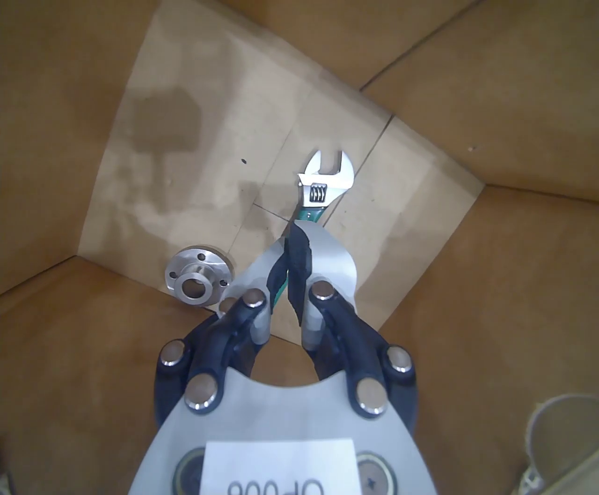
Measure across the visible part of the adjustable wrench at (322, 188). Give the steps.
True size ≈ 3.4 cm
Opposite edges: (304, 170), (334, 200)
Size in pixels = sqrt((334 - 304)^2 + (200 - 170)^2) = 42 px
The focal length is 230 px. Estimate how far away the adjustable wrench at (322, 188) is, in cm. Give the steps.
Distance = focal length * true size / size in pixels = 230 * 3.4 / 42 = 18.6 cm
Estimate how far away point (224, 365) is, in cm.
6.5
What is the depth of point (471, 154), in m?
0.163
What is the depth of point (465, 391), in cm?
14.7
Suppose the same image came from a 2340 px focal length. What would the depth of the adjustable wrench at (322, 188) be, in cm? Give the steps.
Distance = focal length * true size / size in pixels = 2340 * 3.4 / 42 = 189.4 cm
